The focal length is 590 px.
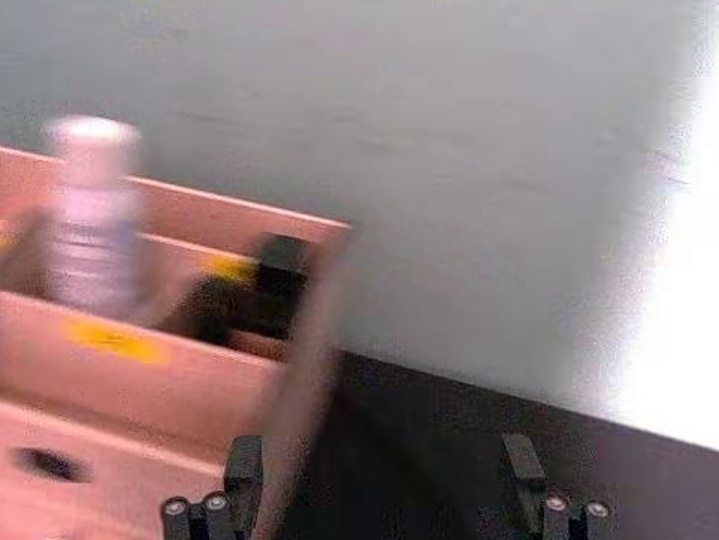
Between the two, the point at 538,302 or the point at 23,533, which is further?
the point at 538,302

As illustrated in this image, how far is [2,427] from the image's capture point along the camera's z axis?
248mm

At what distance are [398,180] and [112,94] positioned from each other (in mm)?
231

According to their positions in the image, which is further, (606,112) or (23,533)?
(606,112)

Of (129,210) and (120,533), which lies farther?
(129,210)

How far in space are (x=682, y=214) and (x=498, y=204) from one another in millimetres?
121

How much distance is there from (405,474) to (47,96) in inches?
15.67

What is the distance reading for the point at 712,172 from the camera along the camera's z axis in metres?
0.38

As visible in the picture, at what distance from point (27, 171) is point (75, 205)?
14.8 cm

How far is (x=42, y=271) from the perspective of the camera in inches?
13.21

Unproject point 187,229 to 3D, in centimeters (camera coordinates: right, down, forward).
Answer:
(-11.2, -2.6, 38.3)

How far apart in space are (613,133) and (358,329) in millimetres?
240

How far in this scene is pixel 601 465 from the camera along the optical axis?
0.40 metres

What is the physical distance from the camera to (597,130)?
0.38 meters

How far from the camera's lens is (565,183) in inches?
15.85

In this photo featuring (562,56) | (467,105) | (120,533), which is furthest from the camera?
(467,105)

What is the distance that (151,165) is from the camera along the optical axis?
46.9 cm

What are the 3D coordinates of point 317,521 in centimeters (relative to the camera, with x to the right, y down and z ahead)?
(-2.3, 13.9, 32.6)

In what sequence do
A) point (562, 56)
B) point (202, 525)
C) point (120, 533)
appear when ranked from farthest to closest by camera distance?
1. point (562, 56)
2. point (120, 533)
3. point (202, 525)

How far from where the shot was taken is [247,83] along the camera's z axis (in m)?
0.42

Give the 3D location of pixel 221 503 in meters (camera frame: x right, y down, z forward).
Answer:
(-0.031, 0.053, 0.133)

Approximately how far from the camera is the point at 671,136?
14.78 inches

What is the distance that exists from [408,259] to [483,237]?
59 mm
